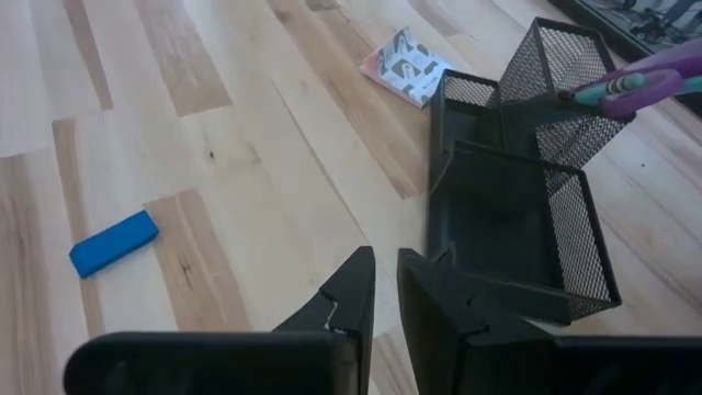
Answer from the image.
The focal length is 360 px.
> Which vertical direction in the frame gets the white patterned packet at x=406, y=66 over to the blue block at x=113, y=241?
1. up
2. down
2
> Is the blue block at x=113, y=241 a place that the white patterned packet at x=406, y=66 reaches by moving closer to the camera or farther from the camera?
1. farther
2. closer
2
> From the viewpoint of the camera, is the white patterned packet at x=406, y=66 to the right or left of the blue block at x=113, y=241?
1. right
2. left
1
